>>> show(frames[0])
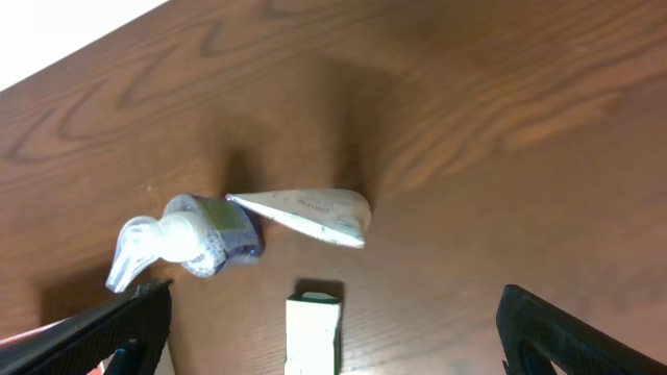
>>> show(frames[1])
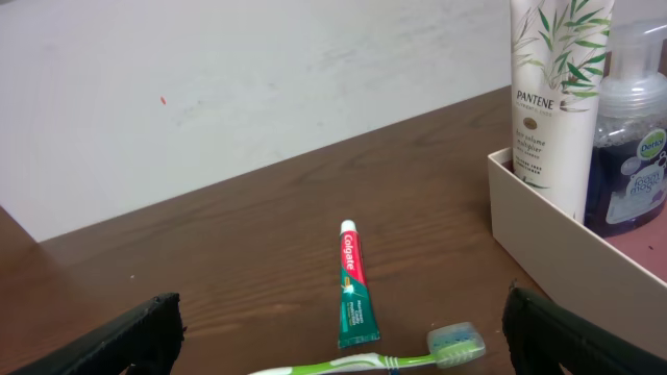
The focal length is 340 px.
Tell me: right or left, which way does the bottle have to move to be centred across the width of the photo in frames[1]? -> left
